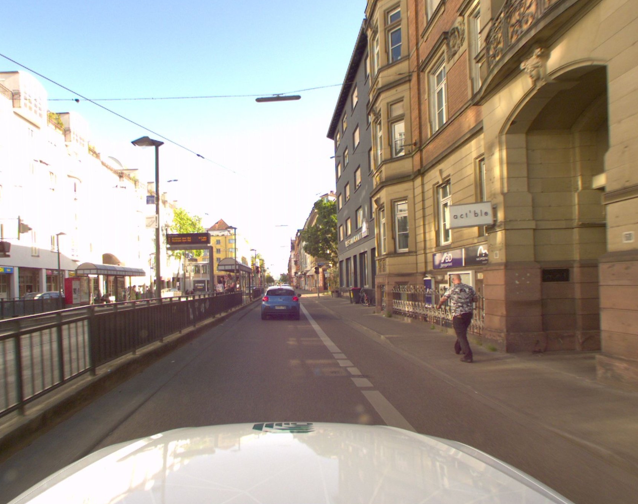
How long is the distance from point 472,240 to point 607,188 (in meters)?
5.38

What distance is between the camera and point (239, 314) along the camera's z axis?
1624 centimetres

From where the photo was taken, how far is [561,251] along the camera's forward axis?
848 cm

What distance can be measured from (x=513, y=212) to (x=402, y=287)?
7.52 metres

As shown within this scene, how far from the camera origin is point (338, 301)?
2562 cm

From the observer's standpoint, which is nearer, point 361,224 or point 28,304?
point 28,304

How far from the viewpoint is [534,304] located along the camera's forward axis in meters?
8.13

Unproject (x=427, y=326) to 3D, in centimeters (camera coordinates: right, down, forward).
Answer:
(330, 234, 1180)

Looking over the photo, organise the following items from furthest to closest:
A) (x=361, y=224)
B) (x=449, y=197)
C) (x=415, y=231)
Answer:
(x=361, y=224) → (x=415, y=231) → (x=449, y=197)

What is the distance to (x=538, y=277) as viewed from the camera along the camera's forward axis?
819 centimetres

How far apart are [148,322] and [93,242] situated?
3690cm

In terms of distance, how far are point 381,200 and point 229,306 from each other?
831 cm

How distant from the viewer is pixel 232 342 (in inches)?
370

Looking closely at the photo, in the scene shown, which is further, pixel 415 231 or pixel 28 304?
pixel 28 304

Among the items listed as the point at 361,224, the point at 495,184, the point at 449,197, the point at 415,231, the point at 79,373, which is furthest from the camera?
the point at 361,224

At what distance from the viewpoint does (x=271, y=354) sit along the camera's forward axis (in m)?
8.02

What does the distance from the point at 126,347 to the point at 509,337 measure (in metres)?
7.44

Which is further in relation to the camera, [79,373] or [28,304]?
[28,304]

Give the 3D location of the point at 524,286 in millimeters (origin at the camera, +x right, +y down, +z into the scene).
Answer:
(4177, 745, 8139)

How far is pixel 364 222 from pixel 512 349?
1620cm

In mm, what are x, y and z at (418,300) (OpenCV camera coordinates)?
(3430, 1728, 13451)

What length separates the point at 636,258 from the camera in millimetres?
5327

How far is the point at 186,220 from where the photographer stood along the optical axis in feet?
182
